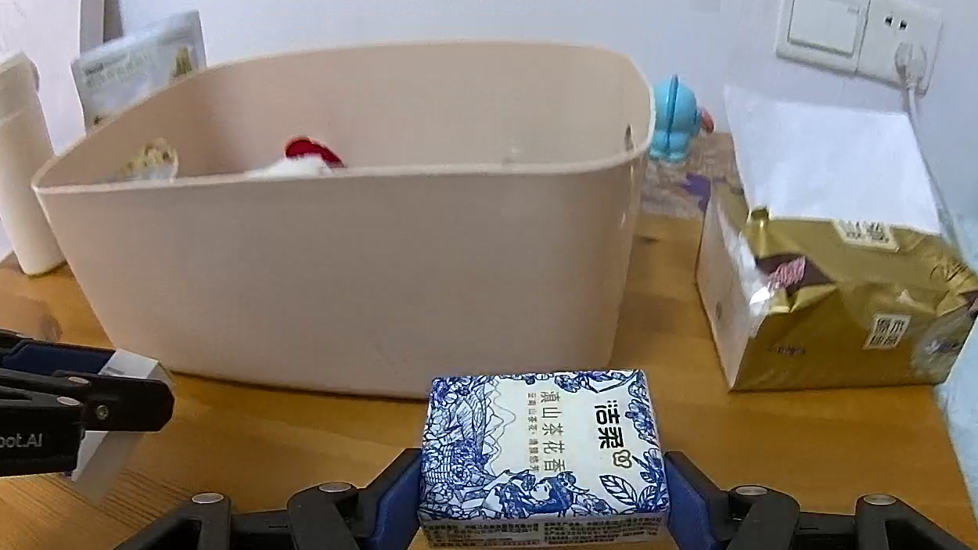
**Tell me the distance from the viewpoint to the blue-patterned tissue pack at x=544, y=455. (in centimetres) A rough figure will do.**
Approximately 13 centimetres.

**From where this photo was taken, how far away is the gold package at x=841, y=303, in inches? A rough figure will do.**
It's about 9 inches away.

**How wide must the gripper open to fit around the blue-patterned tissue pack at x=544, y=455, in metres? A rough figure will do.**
That'd be about 0.05 metres.

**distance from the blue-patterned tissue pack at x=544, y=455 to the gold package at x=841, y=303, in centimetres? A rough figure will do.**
It's about 16 centimetres.

